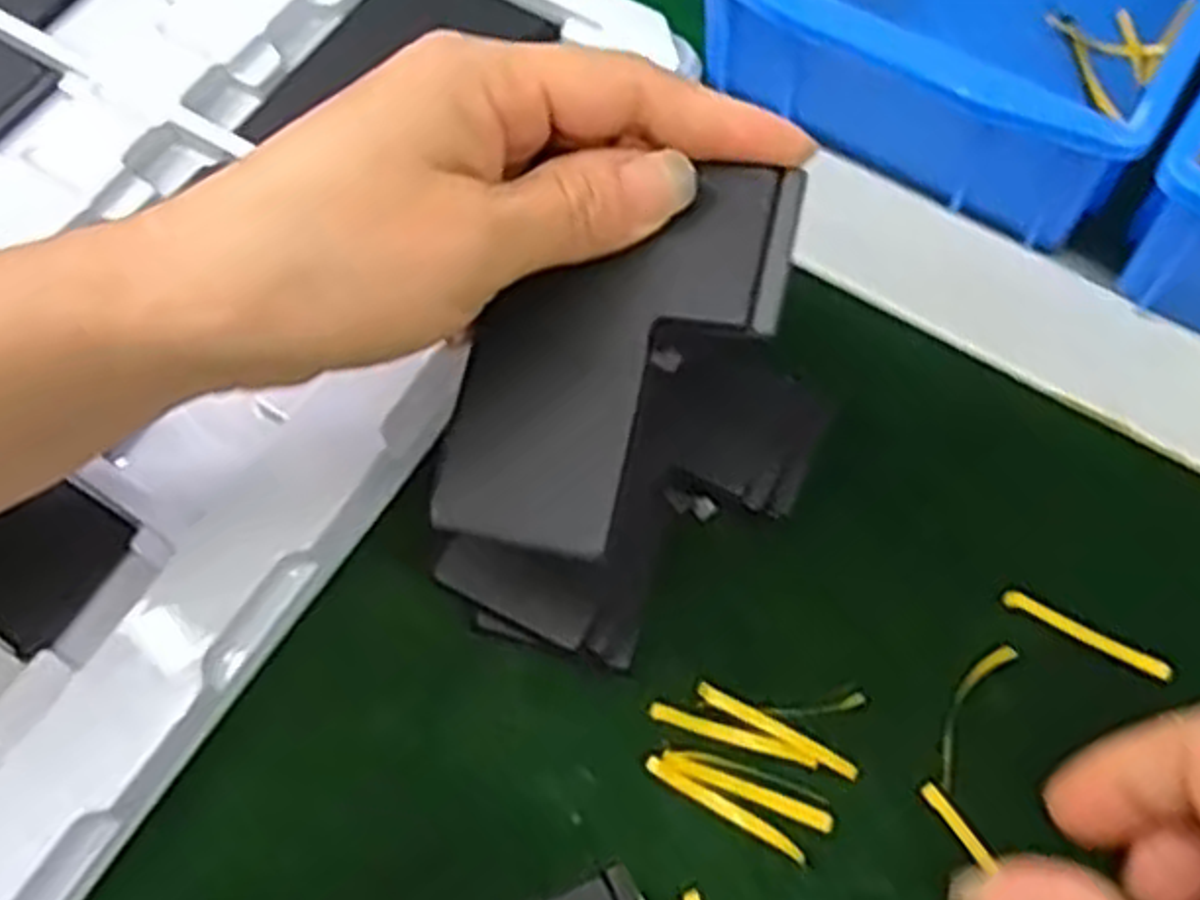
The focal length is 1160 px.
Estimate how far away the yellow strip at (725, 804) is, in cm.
26.4
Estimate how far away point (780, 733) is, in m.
0.27
